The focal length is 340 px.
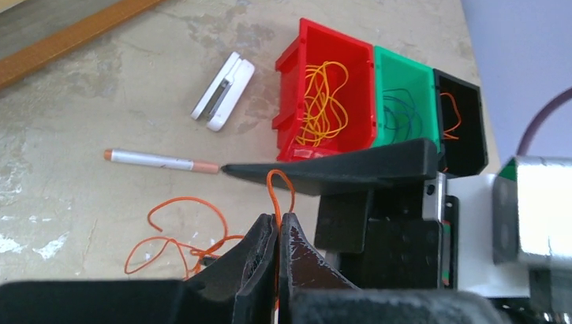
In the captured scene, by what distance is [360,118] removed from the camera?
0.471 m

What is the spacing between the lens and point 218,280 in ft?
0.250

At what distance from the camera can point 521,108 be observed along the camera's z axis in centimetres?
68.7

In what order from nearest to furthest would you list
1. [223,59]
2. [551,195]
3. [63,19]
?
[551,195] < [63,19] < [223,59]

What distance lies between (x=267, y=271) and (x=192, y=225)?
33.0cm

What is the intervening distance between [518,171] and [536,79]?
70.0 cm

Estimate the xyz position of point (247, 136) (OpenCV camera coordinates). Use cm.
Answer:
(-5.0, -3.3, 45.0)

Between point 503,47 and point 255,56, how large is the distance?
22.74 inches

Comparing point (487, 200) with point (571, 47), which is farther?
point (571, 47)

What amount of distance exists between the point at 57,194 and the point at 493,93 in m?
0.817

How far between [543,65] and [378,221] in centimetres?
68.8

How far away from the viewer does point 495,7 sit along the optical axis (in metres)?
0.730

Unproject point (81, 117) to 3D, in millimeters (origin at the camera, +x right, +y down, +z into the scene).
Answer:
(-218, -48, 368)

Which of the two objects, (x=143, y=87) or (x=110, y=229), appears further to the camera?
(x=143, y=87)

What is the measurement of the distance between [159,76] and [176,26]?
0.249 feet

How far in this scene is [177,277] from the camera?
37.7cm

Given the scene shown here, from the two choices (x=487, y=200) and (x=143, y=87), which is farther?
(x=143, y=87)

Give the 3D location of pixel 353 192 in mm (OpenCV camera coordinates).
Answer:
(42, 19, 209)

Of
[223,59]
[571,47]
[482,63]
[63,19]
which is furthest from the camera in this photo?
[482,63]

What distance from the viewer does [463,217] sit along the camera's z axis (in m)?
0.164

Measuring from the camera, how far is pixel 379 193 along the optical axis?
0.199 metres

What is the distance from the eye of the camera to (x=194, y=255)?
39.0cm

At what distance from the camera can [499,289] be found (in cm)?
14.6
